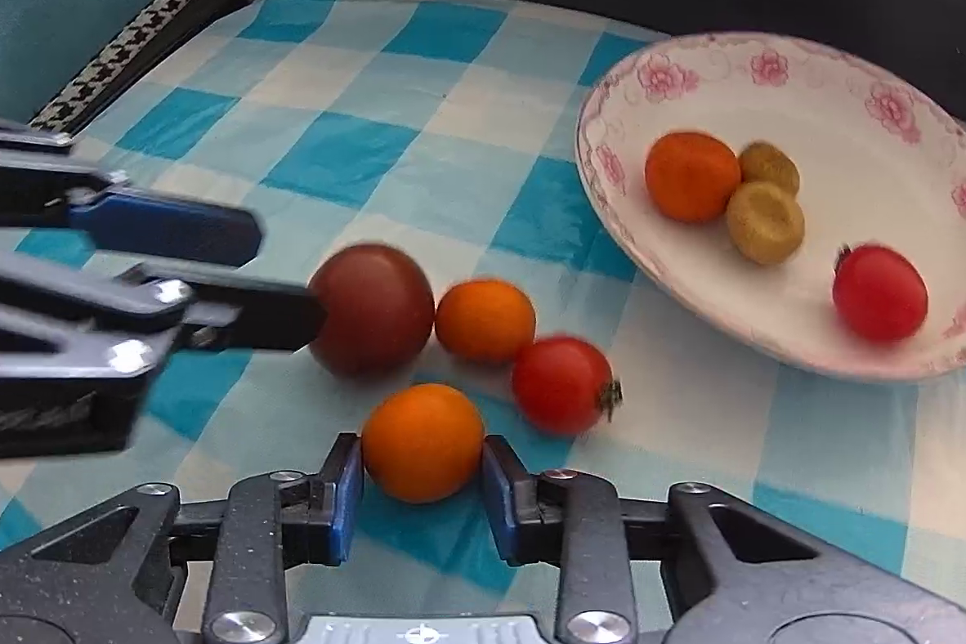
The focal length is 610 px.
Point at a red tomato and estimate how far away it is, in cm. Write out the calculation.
Position in the image: (565, 384)
Edges: (539, 339), (586, 428)
Size in pixels = √((586 - 539)² + (428 - 339)²) = 101 px
Physical size ≈ 2.8 cm
Depth = focal length × physical size / size in pixels = 610 × 2.8 / 101 = 16.9 cm
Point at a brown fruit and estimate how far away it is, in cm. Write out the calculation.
Position in the image: (374, 292)
Edges: (372, 243), (372, 376)
Size in pixels = 376 - 243 = 133 px
Physical size ≈ 4.0 cm
Depth = focal length × physical size / size in pixels = 610 × 4.0 / 133 = 18.3 cm
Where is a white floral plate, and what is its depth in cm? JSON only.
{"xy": [892, 170], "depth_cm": 19.7}
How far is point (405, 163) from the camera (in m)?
0.26
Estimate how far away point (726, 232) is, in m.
0.20
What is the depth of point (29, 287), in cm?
9.0
